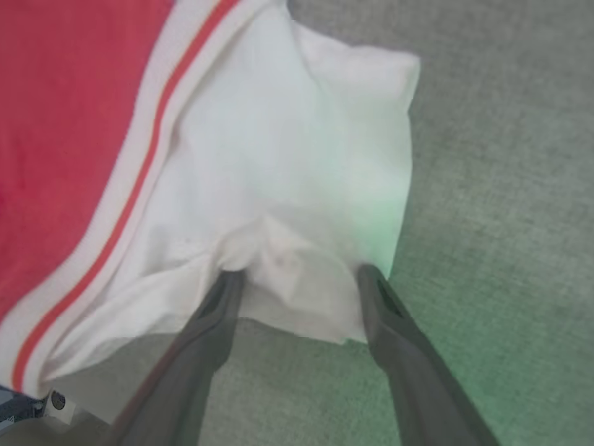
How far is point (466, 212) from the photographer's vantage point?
8.7 centimetres

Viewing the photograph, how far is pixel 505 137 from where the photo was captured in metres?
0.083

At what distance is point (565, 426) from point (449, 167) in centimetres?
8.4

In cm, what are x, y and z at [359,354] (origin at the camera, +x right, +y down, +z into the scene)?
(2.0, 4.3, 10.0)

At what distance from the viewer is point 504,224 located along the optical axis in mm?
85

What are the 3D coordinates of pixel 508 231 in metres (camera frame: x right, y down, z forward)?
(0.059, 0.003, 0.085)

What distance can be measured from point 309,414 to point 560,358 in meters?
0.079

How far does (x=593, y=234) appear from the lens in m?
0.081

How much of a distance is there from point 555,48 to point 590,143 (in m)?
0.027

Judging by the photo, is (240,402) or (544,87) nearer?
(544,87)

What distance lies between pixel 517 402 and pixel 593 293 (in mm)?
38

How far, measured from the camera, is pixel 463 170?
0.086 m

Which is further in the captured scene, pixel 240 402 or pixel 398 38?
pixel 240 402

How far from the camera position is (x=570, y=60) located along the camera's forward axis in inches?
3.05

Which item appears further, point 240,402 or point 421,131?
point 240,402

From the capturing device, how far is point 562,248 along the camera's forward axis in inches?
3.26

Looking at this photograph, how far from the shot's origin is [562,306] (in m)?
0.084

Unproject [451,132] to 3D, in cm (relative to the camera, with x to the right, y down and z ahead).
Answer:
(4.3, -2.5, 8.5)

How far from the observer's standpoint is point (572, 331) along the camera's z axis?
0.085 m

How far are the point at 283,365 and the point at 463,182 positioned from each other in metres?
0.082

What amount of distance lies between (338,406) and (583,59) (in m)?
0.124
